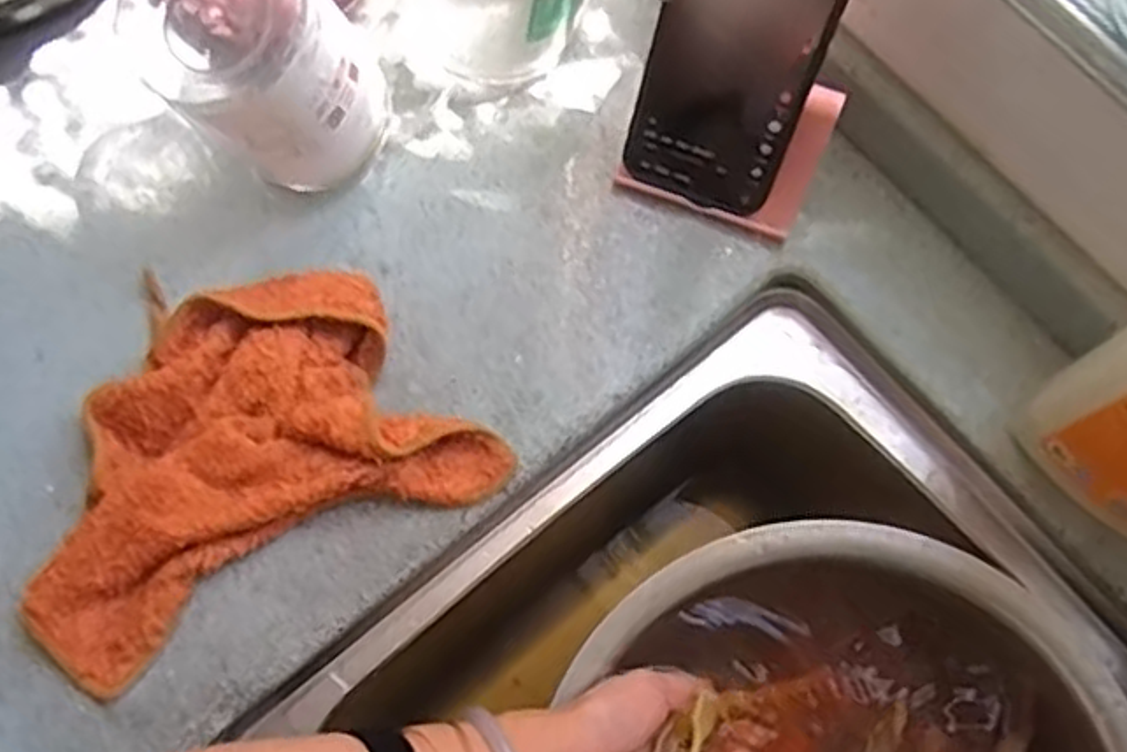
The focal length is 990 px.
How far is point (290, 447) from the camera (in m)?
0.466
